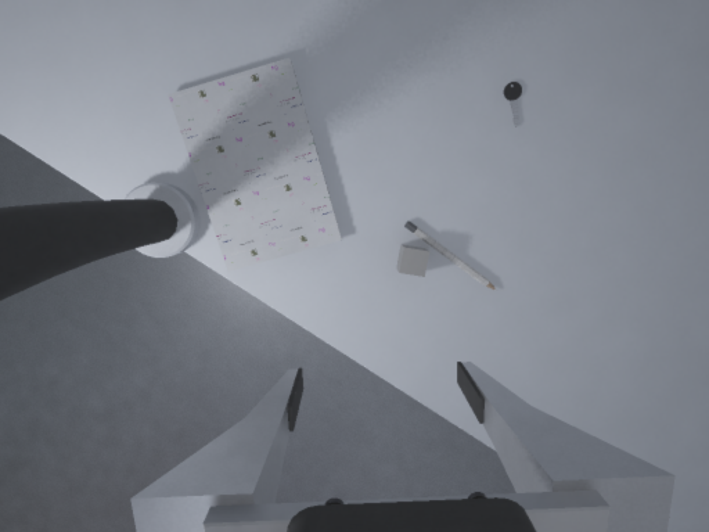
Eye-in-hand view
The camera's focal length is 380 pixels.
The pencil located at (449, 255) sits 46.8 cm from the camera.
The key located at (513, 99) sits 44.2 cm from the camera.
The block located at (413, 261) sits 44.7 cm from the camera.
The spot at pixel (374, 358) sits 50.1 cm from the camera.
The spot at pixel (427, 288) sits 48.5 cm from the camera.
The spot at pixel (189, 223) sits 45.1 cm from the camera.
